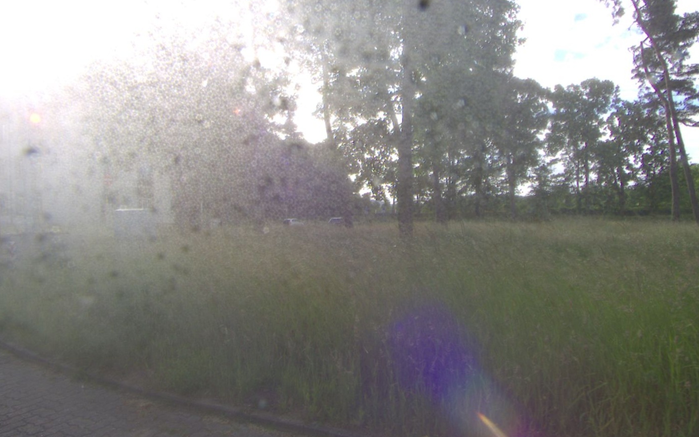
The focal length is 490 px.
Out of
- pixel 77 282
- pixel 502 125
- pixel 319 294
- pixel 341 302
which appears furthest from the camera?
pixel 502 125

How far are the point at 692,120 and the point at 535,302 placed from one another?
2124 inches

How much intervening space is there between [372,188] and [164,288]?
1721 centimetres

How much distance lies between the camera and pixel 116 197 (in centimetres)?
4901

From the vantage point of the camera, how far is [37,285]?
652 cm

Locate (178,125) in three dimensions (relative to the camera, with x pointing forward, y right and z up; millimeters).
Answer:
(16075, -5627, 2909)

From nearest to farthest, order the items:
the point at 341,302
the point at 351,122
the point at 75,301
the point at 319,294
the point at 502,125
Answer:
the point at 319,294
the point at 341,302
the point at 75,301
the point at 502,125
the point at 351,122

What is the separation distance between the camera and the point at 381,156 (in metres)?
20.9

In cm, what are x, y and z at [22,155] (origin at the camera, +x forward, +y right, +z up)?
(4883, -3286, 601)

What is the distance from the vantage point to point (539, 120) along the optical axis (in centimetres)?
4452

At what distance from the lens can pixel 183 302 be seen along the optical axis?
16.0 ft

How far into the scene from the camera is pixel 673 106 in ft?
125

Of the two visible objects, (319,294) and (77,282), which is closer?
(319,294)

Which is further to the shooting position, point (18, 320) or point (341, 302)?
point (18, 320)

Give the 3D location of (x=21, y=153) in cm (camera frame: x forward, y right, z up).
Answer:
(4861, -3273, 619)

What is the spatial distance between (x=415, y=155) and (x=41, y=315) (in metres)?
17.6

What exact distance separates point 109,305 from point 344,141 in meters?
14.9

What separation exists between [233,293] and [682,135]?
140ft

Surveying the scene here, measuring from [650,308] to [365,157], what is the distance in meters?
16.2

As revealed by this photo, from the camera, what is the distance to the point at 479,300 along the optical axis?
13.0 feet

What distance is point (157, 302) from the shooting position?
5.37 m

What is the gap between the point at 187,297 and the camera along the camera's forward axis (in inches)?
197
